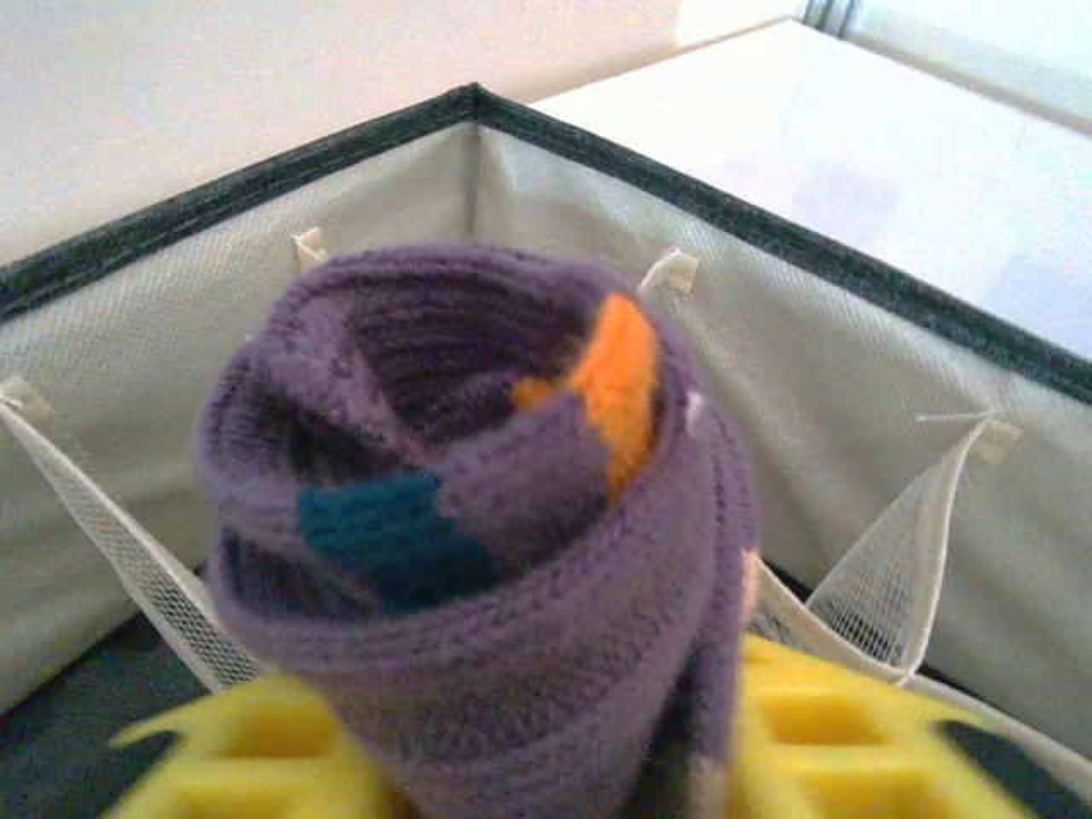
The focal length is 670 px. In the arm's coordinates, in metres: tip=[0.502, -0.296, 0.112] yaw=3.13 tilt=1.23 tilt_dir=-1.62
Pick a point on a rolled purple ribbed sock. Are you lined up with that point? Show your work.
Rolled purple ribbed sock: pixel (493, 545)
Where the gripper would land if lowered straight down: (558, 658)
Gap right in the picture ≈ -0.010 m
Gap up in the picture ≈ -0.011 m (as if seen from straight overhead; perspective puts the point's pixel above the landing spot)
Picture right, in the arm's axes = (cos(yaw), sin(yaw)) = (cos(3.13), sin(3.13)) = (-1.000, 0.012)
Picture up, in the arm's axes = (-sin(yaw), cos(yaw)) = (-0.012, -1.000)
Move = gap right * picture right + gap up * picture up = -0.010 * (-1.000, 0.012) + (-0.011) * (-0.012, -1.000) = (0.010, 0.011) m
Target = tip + move = (0.502, -0.296) + (0.010, 0.011) = (0.512, -0.285) m
Length of the move = sqrt(0.010^2 + 0.011^2) = 0.015 m
Lined up (within 0.02 m)? 0.015 < 0.02, so yes
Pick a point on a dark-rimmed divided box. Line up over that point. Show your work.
Dark-rimmed divided box: pixel (821, 343)
Where the gripper would land if lowered straight down: (558, 658)
Gap right in the picture ≈ 0.062 m
Gap up in the picture ≈ 0.079 m
Picture right, in the arm's axes = (cos(yaw), sin(yaw)) = (cos(3.13), sin(3.13)) = (-1.000, 0.012)
Picture up, in the arm's axes = (-sin(yaw), cos(yaw)) = (-0.012, -1.000)
Move = gap right * picture right + gap up * picture up = 0.062 * (-1.000, 0.012) + 0.079 * (-0.012, -1.000) = (-0.063, -0.078) m
Target = tip + move = (0.502, -0.296) + (-0.063, -0.078) = (0.439, -0.374) m
Length of the move = sqrt((-0.063)^2 + (-0.078)^2) = 0.100 m
Lined up before moving (within 0.02 m)? 0.100 >= 0.02, so no
